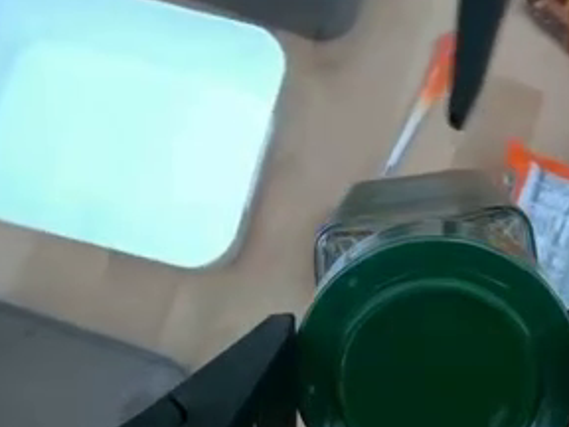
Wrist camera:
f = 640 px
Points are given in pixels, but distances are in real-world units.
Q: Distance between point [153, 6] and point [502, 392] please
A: roughly 32.5 cm
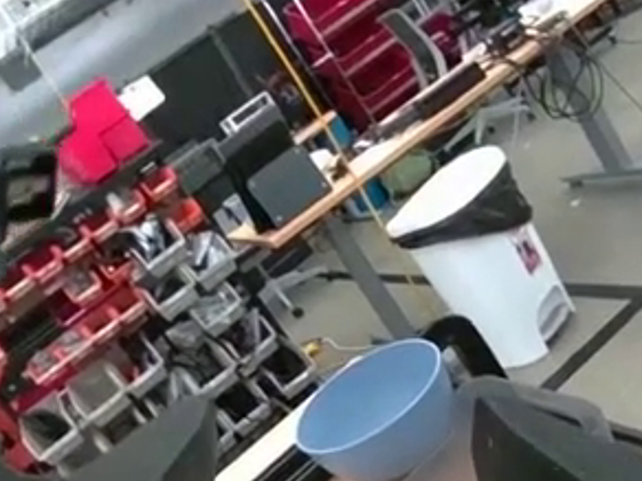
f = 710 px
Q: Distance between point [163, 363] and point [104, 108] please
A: roughly 81.5 cm
